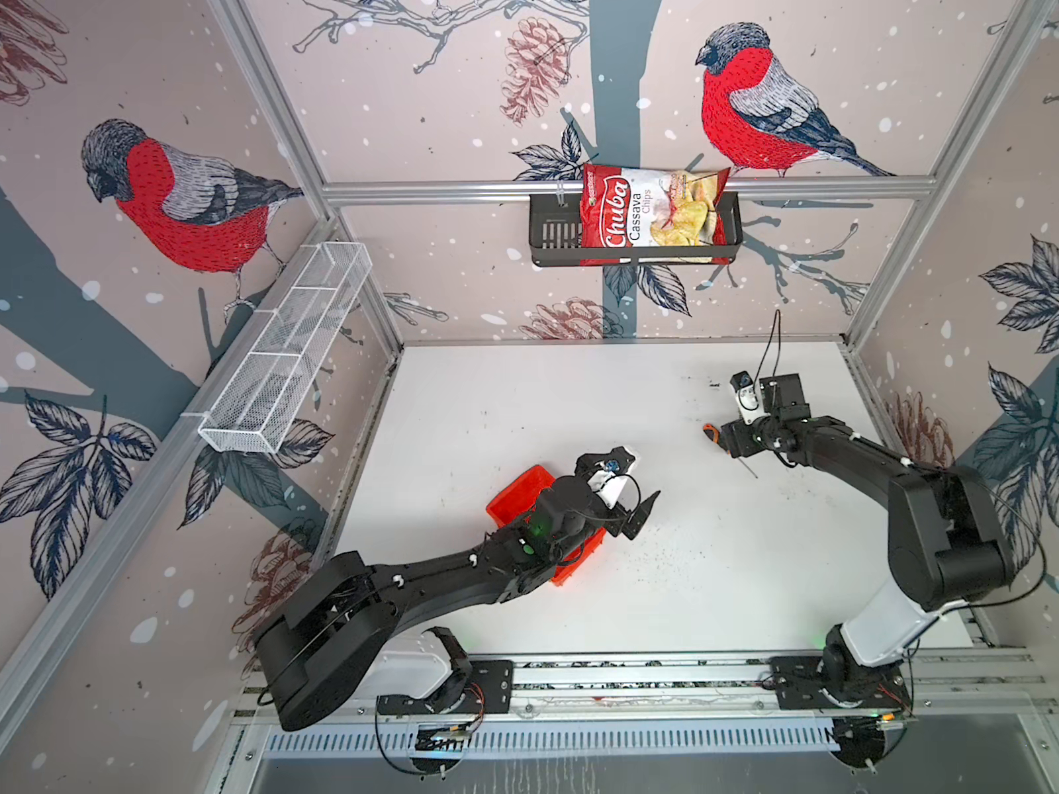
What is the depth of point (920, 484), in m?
0.494
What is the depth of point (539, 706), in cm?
73.5
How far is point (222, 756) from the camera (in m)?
0.703
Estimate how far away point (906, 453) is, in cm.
107.1
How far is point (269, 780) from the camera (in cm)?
70.0
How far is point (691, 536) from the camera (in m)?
0.906
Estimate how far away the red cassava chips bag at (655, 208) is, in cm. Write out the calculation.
True size ≈ 13.5 cm
Opposite edges: (654, 247), (656, 169)
Size in the image = √((656 - 654)² + (247 - 169)²) = 78 px
Focal length ≈ 480 px
Distance from the camera = focal length · true size / size in the image = 480 · 13.5 / 78 = 83.1 cm
